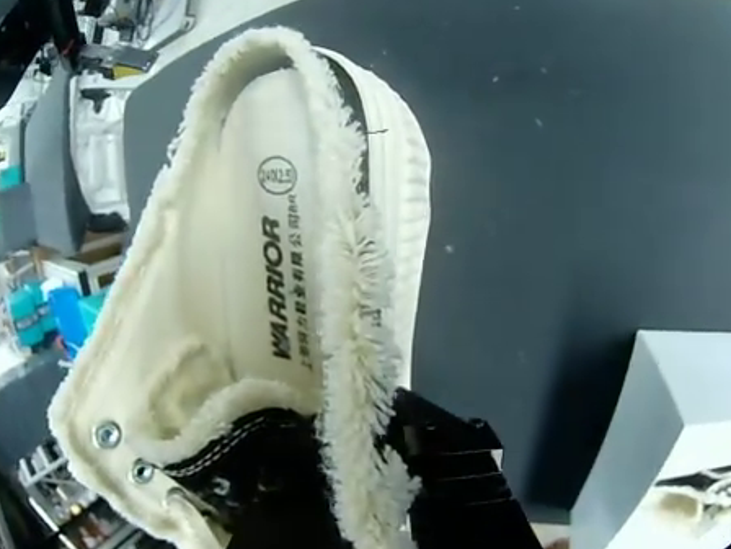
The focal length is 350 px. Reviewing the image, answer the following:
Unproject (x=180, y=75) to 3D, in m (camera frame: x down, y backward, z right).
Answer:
(-0.301, -0.409, -0.288)

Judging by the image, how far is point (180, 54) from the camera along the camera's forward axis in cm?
134.9

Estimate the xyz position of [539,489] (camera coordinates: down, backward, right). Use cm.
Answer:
(28.0, -34.1, 22.1)

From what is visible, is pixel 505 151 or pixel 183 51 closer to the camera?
pixel 505 151

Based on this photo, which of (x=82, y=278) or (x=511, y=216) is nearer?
(x=511, y=216)

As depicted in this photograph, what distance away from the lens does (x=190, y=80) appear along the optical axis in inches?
15.81

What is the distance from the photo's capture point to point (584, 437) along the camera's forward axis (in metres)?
0.298

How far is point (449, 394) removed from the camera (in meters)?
0.359

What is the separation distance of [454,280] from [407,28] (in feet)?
0.817

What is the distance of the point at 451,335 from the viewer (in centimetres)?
33.9

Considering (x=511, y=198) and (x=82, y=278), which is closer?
(x=511, y=198)

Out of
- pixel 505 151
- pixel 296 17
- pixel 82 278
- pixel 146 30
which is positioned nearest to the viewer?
pixel 505 151

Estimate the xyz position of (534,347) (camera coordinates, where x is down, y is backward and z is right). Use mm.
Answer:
(71, -302, 163)

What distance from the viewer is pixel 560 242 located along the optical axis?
10.47 inches

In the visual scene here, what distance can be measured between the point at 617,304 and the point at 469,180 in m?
0.181

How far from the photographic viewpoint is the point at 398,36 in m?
0.271

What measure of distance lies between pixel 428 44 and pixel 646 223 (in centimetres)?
25.4

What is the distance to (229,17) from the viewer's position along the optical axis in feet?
3.813

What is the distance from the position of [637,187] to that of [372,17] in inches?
11.60

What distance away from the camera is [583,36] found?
19.9 centimetres

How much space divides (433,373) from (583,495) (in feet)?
0.883

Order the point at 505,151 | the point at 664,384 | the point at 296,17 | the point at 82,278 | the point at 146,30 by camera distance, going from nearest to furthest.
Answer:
the point at 664,384 < the point at 505,151 < the point at 296,17 < the point at 82,278 < the point at 146,30

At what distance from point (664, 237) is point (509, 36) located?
0.225m
